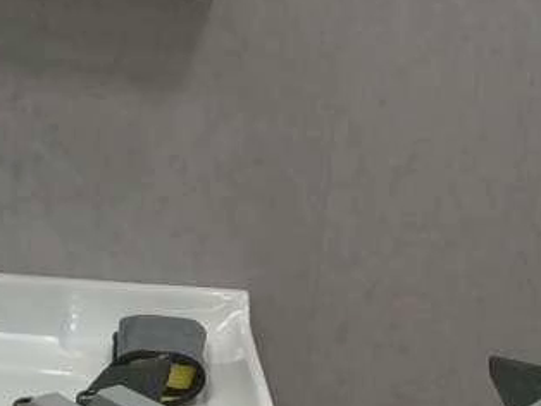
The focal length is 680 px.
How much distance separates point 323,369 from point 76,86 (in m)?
0.487

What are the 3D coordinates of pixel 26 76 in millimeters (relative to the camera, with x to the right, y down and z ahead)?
(-292, -152, 820)

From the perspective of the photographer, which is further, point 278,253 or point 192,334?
point 278,253

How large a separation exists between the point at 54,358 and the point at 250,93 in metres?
0.395

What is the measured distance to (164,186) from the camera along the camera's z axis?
2.806ft

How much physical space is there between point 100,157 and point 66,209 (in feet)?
0.255

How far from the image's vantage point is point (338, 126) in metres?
0.870

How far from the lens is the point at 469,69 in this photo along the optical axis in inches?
34.58

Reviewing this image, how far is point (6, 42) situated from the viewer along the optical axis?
2.665 feet

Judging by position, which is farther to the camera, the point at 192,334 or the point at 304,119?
the point at 304,119

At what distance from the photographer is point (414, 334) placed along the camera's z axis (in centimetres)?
91.8

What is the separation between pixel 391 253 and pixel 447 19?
31.6 cm

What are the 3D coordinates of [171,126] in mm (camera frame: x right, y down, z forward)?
(-123, -95, 846)

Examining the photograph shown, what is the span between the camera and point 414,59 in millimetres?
869

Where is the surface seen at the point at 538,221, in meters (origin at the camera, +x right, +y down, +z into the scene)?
(0.371, 0.025, 0.916)

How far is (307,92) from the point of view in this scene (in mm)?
860

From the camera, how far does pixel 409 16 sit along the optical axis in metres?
0.861

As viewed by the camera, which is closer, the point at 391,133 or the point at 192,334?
the point at 192,334

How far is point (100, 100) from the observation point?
833 mm

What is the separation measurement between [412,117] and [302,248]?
225 millimetres

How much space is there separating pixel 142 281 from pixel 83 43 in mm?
303
